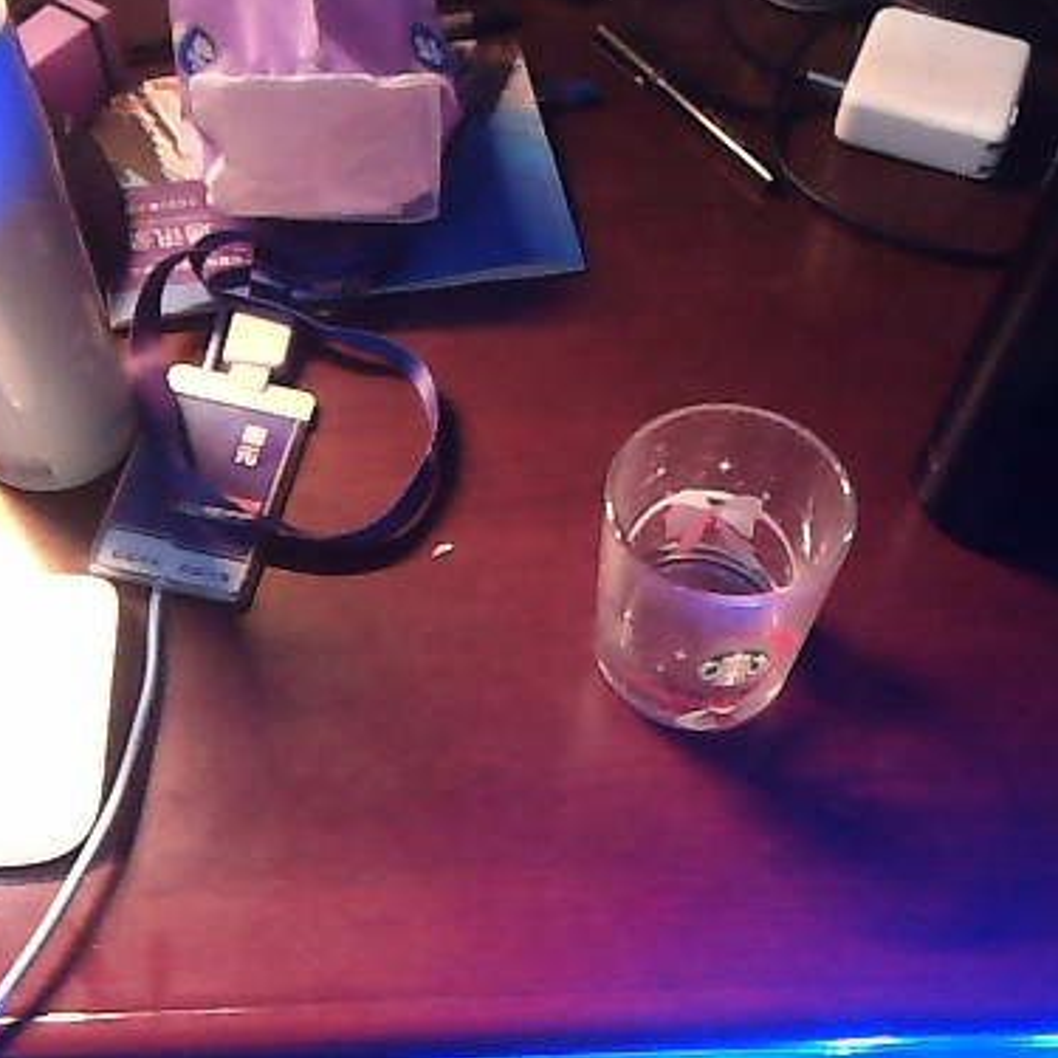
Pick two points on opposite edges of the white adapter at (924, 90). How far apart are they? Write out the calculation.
True span ≈ 8.0 cm
Endpoints: (850, 70), (1016, 115)
Apparent span = √((1016 - 850)² + (115 - 70)²) = 172 px
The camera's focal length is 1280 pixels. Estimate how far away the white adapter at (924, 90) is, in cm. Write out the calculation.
Depth = focal length · true span / apparent span = 1280 · 8.0 / 172 = 59.5 cm
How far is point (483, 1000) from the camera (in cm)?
41.4
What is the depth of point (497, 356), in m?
0.547
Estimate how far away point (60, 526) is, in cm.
49.8
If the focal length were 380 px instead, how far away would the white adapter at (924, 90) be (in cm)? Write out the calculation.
Depth = focal length · true span / apparent span = 380 · 8.0 / 172 = 17.7 cm
